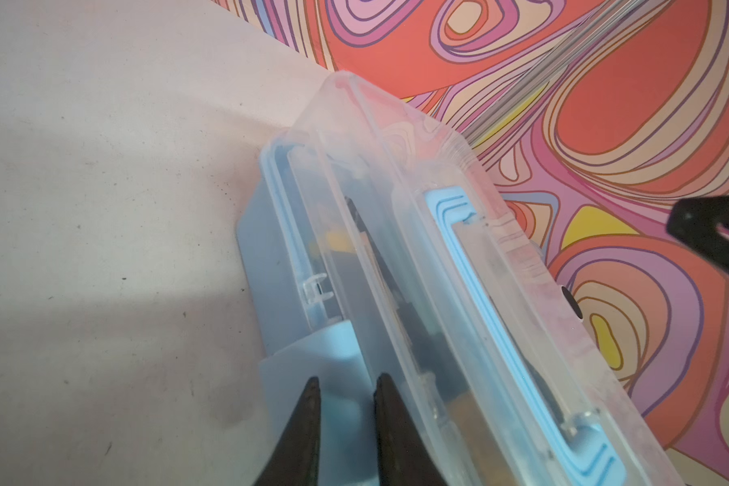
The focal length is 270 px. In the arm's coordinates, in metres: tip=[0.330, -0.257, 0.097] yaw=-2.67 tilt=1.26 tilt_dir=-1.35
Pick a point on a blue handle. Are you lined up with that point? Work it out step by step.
Blue handle: pixel (588, 458)
Going straight down, the gripper lands at: (344, 395)
Gap right in the image ≈ 0.081 m
Gap up in the image ≈ -0.017 m
Image right, in the arm's axes = (cos(yaw), sin(yaw)) = (cos(-2.67), sin(-2.67)) = (-0.891, -0.454)
Image up, in the arm's axes = (-sin(yaw), cos(yaw)) = (0.454, -0.891)
Move = gap right * image right + gap up * image up = 0.081 * (-0.891, -0.454) + (-0.017) * (0.454, -0.891) = (-0.080, -0.022) m
New position = tip + move = (0.330, -0.257) + (-0.080, -0.022) = (0.250, -0.279) m
Distance to move = sqrt((-0.080)^2 + (-0.022)^2) = 0.083 m
Lined up (within 0.02 m)? 0.083 >= 0.02, so no
